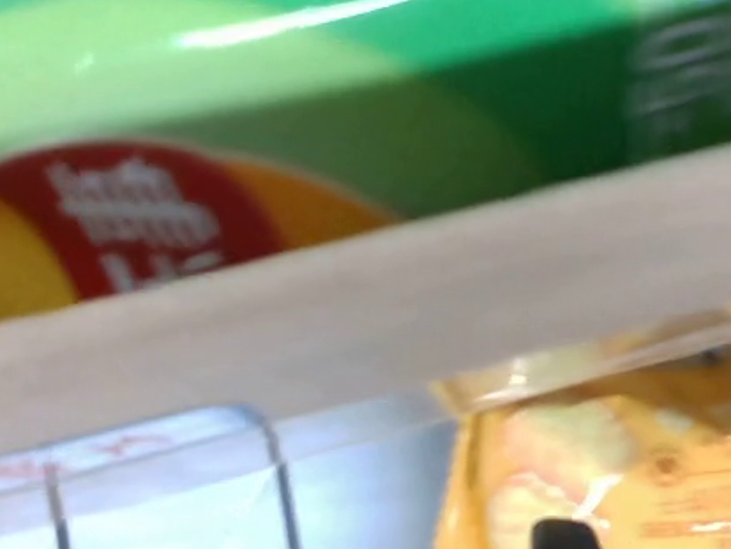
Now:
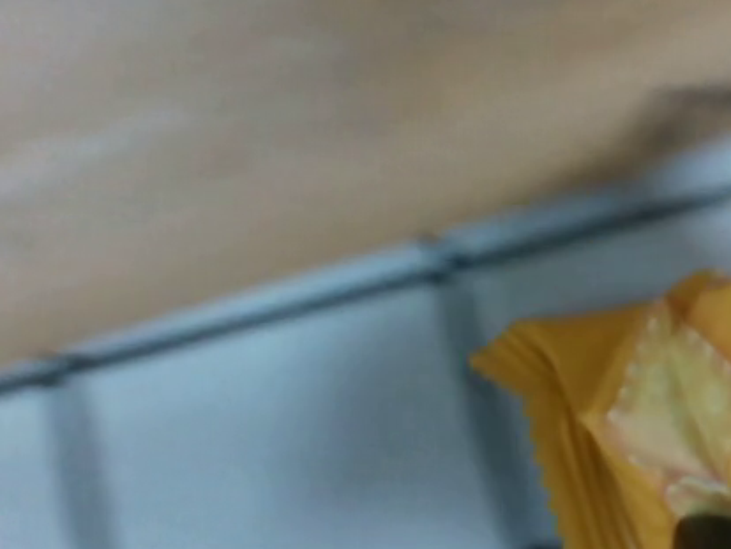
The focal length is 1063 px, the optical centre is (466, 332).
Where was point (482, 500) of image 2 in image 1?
hidden
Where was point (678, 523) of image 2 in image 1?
on the gripper
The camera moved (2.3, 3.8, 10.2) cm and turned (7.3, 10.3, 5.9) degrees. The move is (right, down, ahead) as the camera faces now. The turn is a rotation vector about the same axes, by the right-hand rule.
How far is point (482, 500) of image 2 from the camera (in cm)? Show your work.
In image 1: hidden, so can't triangulate
Depth by eye: about 20.7 cm
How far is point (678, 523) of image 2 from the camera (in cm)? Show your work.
In image 1: it moves with the camera, so can't triangulate
Depth by eye: about 11.2 cm
